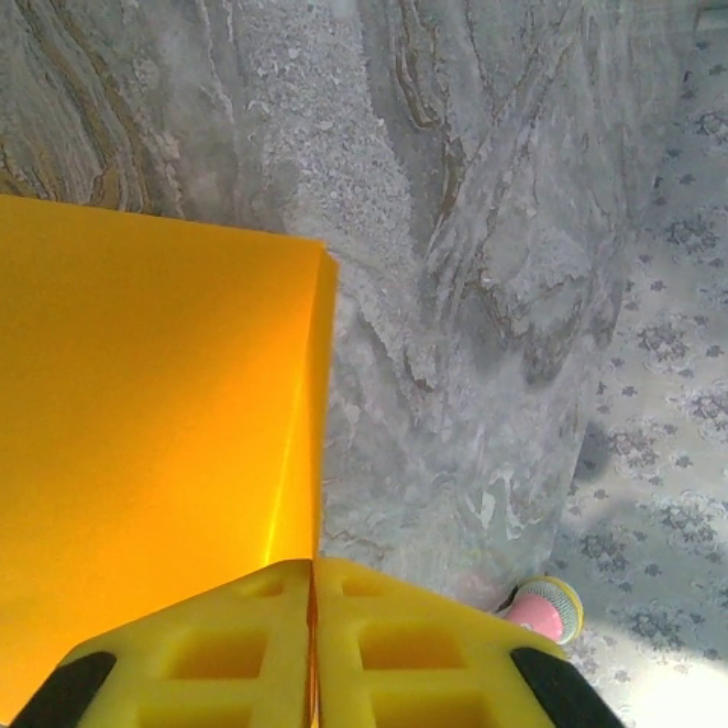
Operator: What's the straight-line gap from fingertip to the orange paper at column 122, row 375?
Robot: roughly 61 millimeters
